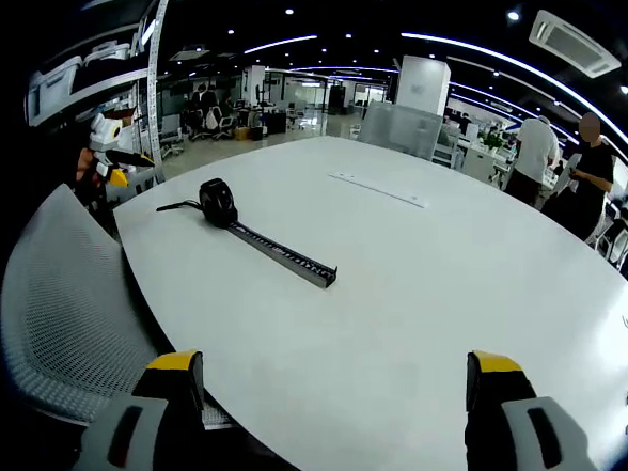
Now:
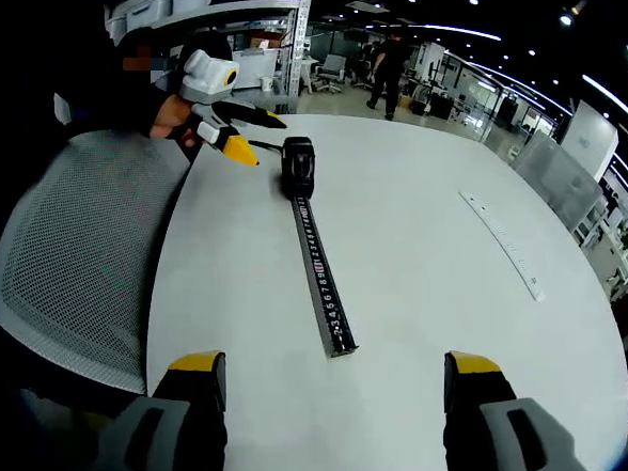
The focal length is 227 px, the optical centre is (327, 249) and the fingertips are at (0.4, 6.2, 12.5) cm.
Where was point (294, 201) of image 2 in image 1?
[229, 227]
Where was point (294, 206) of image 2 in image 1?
[231, 231]
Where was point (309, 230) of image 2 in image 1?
[253, 236]
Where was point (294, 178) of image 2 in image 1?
[221, 211]
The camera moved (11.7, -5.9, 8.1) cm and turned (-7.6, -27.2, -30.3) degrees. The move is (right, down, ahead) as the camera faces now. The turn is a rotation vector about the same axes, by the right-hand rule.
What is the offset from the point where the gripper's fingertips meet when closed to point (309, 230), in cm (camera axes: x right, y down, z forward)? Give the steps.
Match in image 1: (253, 236)
Lens distortion: small
Without the rotation = (253, 236) rotated by (7.6, 27.2, 30.3) degrees = (383, 200)
Shift in x = 383 - 309 = 74 px
Pixels from centre = 383 - 327 = 56 px
Depth = (focal length × move right - pixels from centre × move ahead) / shift = (227 × 11.7 - 56 × 8.1) / 74 = (2655.9 - 453.6) / 74 = 2202.3 / 74 = 29.8 cm
Right of the camera = (x - centre x) × depth / focal length = (309 - 327) × 29.8 / 227 = -2.4 cm
Down from the camera = (y - centre y) × depth / focal length = (230 - 249) × 29.8 / 227 = -2.5 cm
From the fingertips = (right, down, depth) - fingertips = (-2.4, -2.5, 29.8) - (0.4, 6.2, 12.5) = (-2.8, -8.7, 17.3) cm
If I closed now, would that point be between the fingertips? no
